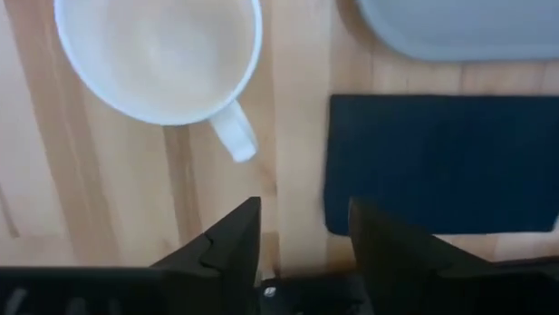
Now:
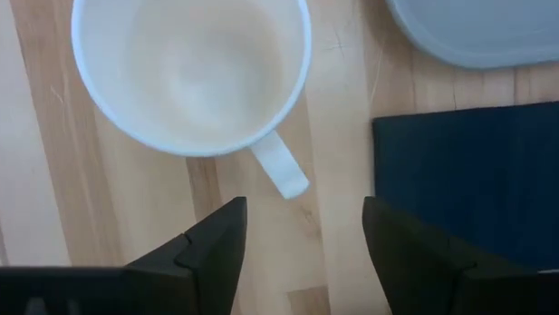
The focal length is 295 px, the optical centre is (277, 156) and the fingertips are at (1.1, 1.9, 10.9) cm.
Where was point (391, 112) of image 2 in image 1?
[349, 88]
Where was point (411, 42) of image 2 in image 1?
[371, 29]
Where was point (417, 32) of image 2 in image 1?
[376, 21]
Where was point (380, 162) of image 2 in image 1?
[334, 133]
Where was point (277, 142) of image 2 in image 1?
[234, 113]
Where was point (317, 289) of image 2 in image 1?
[269, 235]
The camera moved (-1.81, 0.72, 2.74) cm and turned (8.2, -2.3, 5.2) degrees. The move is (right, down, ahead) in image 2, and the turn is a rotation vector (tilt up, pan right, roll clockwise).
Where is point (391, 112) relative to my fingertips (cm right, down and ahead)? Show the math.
In image 1: (349, 88)
Lens distortion: small
Without the rotation = (349, 88) rotated by (-8.2, 2.3, -5.2) degrees = (355, 124)
Parallax in x = 355 - 391 = -36 px
Pixels from centre = 355 - 277 = 78 px
Depth = (focal length × move right - pixels from centre × move ahead) / parallax = (295 × (-1.81) - 78 × 2.74) / (-36) = (-533.95 - 213.72) / (-36) = -747.67 / (-36) = 20.8 cm
Right of the camera = (x - centre x) × depth / focal length = (391 - 277) × 20.8 / 295 = 8.0 cm
Down from the camera = (y - centre y) × depth / focal length = (112 - 156) × 20.8 / 295 = -3.1 cm
Offset = (right, down, depth) - fingertips = (8.0, -3.1, 20.8) - (1.1, 1.9, 10.9) = (6.9, -5.0, 9.9) cm
Would the fingertips close on that exact spot? no
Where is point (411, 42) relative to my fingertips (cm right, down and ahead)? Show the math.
In image 1: (371, 29)
Lens distortion: small
Without the rotation = (371, 29) rotated by (-8.2, 2.3, -5.2) degrees = (369, 67)
Parallax in x = 369 - 411 = -42 px
Pixels from centre = 369 - 277 = 92 px
Depth = (focal length × move right - pixels from centre × move ahead) / parallax = (295 × (-1.81) - 92 × 2.74) / (-42) = (-533.95 - 252.08) / (-42) = -786.03 / (-42) = 18.7 cm
Right of the camera = (x - centre x) × depth / focal length = (411 - 277) × 18.7 / 295 = 8.5 cm
Down from the camera = (y - centre y) × depth / focal length = (42 - 156) × 18.7 / 295 = -7.2 cm
Offset = (right, down, depth) - fingertips = (8.5, -7.2, 18.7) - (1.1, 1.9, 10.9) = (7.4, -9.1, 7.8) cm
Would the fingertips close on that exact spot? no
